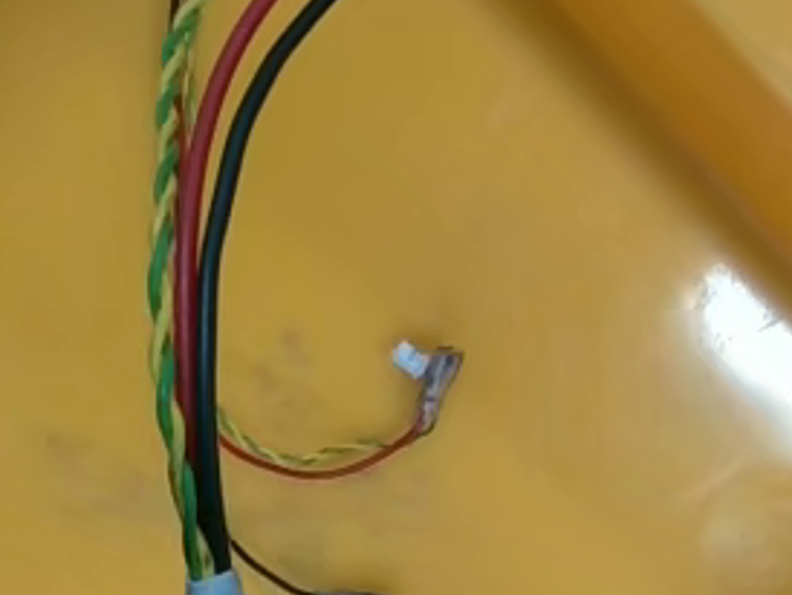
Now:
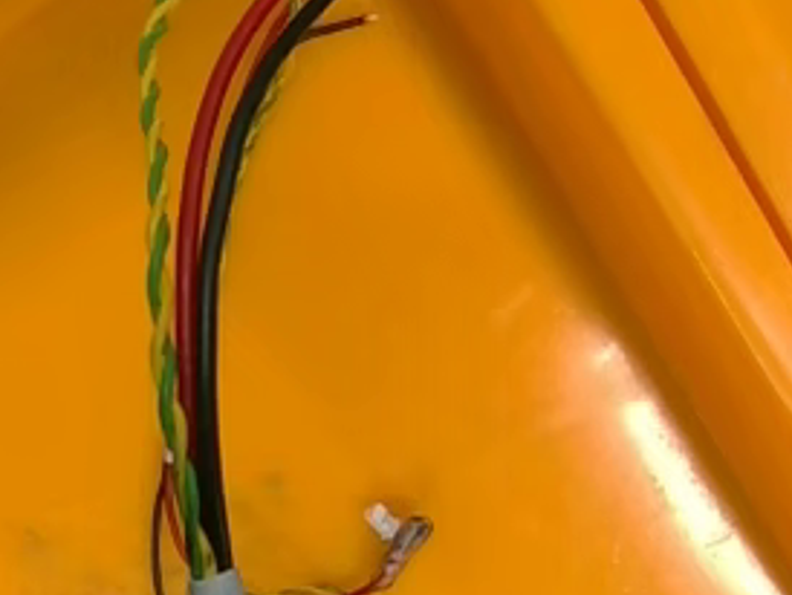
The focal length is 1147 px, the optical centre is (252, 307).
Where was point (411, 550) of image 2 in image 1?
[445, 383]
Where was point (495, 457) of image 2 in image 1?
[515, 271]
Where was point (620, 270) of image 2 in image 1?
[603, 42]
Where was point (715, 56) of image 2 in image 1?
out of view
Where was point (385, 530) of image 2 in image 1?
[415, 367]
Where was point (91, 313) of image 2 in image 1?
[70, 193]
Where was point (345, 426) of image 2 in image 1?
[352, 265]
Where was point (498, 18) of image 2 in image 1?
out of view
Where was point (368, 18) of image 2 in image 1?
out of view
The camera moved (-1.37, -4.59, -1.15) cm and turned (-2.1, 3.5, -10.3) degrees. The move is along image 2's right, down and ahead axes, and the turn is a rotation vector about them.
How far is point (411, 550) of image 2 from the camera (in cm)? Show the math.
Match in image 1: (445, 383)
Lens distortion: small
Without the rotation = (445, 383) rotated by (2.1, -3.5, 10.3) degrees = (361, 367)
Parallax in y = 367 - 550 = -183 px
Pixels from centre = 367 - 307 = 60 px
Depth = (focal length * move down - pixels from centre * move ahead) / parallax = (1147 * (-4.59) - 60 * (-1.15)) / (-183) = (-5264.73 - (-69)) / (-183) = -5195.73 / (-183) = 28.4 cm
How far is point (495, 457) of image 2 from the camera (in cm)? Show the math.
Match in image 1: (515, 271)
Lens distortion: small
Without the rotation = (515, 271) rotated by (2.1, -3.5, 10.3) degrees = (449, 271)
Parallax in y = 271 - 457 = -186 px
Pixels from centre = 271 - 307 = -36 px
Depth = (focal length * move down - pixels from centre * move ahead) / parallax = (1147 * (-4.59) - (-36) * (-1.15)) / (-186) = (-5264.73 - 41.4) / (-186) = -5306.13 / (-186) = 28.5 cm
